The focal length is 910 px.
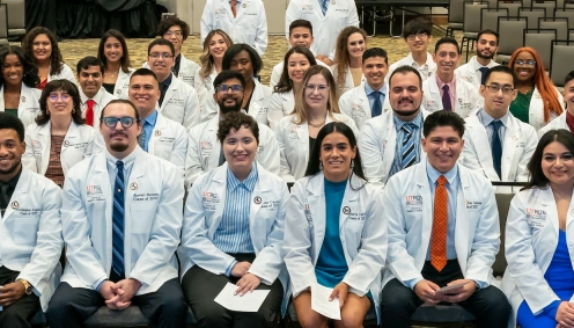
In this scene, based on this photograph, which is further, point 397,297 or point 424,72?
point 424,72

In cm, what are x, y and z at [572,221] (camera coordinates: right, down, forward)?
(134, 27, 440)

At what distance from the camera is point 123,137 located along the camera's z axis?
182 inches

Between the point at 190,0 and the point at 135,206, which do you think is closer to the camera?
the point at 135,206

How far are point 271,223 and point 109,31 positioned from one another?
309 centimetres

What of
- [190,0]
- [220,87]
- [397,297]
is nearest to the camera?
[397,297]

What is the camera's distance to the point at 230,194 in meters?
4.65

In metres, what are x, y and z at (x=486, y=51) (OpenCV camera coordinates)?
(1.63, -0.92, 7.64)

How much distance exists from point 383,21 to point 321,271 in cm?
1367

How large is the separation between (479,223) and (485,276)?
10.8 inches

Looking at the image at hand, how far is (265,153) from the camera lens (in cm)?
536

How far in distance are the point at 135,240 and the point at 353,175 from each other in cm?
114

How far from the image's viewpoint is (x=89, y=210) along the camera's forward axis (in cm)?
454

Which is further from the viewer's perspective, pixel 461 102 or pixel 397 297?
pixel 461 102

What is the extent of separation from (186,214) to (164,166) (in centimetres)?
28

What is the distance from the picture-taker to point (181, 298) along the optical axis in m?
4.32

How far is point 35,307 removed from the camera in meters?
4.26

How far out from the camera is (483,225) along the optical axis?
15.0 feet

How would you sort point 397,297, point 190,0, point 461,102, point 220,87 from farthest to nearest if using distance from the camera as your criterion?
point 190,0 → point 461,102 → point 220,87 → point 397,297

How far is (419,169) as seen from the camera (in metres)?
4.65

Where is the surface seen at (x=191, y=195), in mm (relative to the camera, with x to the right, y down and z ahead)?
(-496, 162, 4679)

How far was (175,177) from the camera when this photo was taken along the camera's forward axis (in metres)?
4.67

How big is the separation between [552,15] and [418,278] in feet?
31.4
